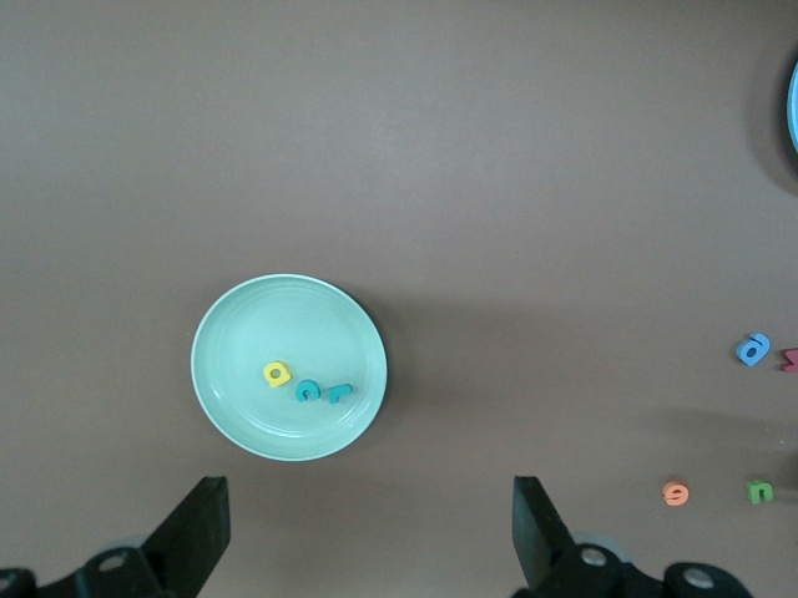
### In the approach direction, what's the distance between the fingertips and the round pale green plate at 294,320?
approx. 339 mm

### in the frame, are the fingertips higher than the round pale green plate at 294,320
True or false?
false

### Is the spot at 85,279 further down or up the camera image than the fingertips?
up

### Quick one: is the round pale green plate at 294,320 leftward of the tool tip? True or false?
true

